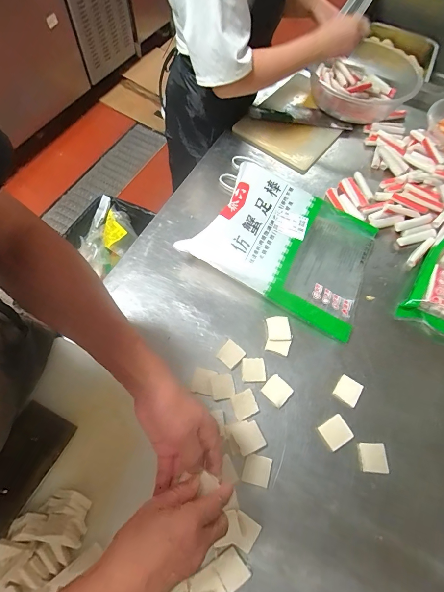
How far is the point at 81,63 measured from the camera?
195.1cm

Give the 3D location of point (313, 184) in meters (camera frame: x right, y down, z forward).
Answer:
(0.230, -0.279, 0.810)

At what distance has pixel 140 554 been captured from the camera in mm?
299

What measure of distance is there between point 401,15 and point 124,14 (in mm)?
1606

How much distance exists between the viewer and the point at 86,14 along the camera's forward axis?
182.6 centimetres

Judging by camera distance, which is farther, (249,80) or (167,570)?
(249,80)

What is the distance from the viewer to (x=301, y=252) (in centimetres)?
67.6

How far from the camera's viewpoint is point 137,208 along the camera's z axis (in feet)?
3.405

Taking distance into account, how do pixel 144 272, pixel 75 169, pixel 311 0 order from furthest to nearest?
pixel 75 169 → pixel 311 0 → pixel 144 272

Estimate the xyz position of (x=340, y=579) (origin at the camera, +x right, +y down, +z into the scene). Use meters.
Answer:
(0.171, 0.409, 0.468)

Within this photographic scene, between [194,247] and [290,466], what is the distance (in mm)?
423

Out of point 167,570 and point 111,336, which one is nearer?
point 167,570

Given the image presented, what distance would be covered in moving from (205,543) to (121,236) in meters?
0.850

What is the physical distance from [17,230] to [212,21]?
573mm

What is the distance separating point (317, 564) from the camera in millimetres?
474

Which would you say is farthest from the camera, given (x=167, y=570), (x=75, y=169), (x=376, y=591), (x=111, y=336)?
(x=75, y=169)

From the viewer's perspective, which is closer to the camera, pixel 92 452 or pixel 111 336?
pixel 111 336

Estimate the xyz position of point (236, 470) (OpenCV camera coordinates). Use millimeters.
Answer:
(23, 276, 513)

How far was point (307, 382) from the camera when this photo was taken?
588mm

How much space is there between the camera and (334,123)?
0.915 m

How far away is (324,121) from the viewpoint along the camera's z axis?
0.929 meters

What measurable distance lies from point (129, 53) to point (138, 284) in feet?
7.229

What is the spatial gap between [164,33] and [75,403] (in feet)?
8.652
